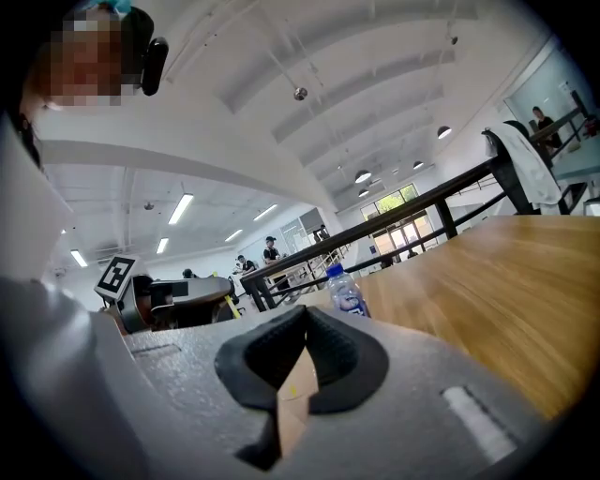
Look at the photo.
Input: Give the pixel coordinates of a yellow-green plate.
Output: Not found
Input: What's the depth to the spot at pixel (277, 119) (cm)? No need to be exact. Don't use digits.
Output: Two hundred sixty-seven centimetres
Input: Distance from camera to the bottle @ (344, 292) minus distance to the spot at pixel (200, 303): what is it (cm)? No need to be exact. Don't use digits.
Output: Fourteen centimetres
